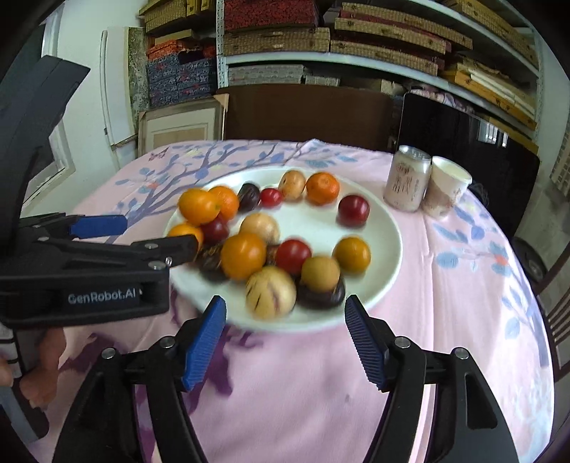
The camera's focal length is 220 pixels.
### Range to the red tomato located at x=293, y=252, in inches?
6.8in

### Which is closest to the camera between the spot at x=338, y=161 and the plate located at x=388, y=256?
the plate located at x=388, y=256

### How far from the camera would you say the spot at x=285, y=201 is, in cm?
30.3cm

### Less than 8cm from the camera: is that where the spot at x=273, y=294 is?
no

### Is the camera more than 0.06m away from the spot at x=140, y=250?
yes

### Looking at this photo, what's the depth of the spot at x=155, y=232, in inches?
10.2in

